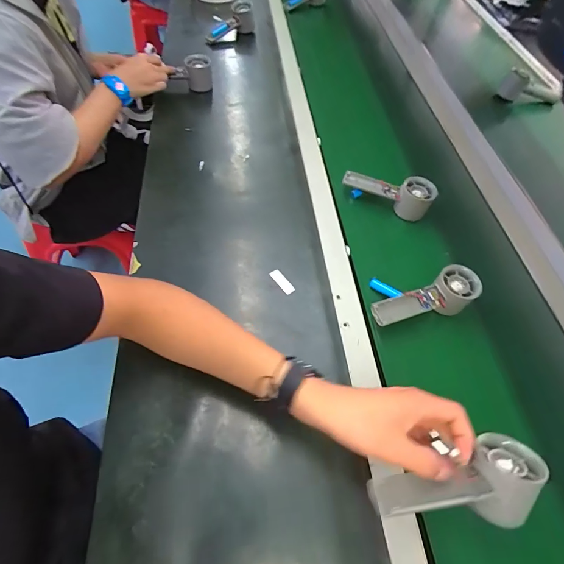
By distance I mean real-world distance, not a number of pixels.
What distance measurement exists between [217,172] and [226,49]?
0.467 m

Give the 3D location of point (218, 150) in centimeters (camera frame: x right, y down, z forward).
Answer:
(-12.9, -26.7, 71.0)

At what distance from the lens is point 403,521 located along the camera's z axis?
38.2 centimetres

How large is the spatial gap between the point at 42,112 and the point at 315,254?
1.607ft

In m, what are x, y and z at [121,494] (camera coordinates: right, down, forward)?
(-0.171, 0.226, 0.374)

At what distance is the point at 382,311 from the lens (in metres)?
0.491

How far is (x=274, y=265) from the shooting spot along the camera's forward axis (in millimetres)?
557

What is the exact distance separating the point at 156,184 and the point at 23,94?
0.774 feet

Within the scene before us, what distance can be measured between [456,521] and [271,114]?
0.885 metres

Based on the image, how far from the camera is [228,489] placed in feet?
1.291

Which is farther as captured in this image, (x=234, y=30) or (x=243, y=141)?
(x=234, y=30)

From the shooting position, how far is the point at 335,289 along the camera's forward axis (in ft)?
1.742

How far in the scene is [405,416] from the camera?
323mm

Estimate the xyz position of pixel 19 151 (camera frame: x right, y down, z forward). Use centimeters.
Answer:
(-43.0, -21.4, 57.4)

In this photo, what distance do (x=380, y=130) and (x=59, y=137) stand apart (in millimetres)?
1489

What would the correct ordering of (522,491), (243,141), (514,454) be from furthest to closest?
(243,141) > (514,454) > (522,491)

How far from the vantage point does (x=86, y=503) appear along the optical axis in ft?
1.408

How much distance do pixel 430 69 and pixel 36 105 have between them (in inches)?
55.15

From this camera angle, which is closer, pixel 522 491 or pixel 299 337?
pixel 522 491

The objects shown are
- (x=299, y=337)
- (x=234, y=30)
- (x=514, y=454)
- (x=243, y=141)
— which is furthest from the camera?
(x=234, y=30)

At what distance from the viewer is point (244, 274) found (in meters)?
0.537

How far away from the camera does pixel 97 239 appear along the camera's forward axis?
34.32 inches

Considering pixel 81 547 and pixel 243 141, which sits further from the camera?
pixel 243 141
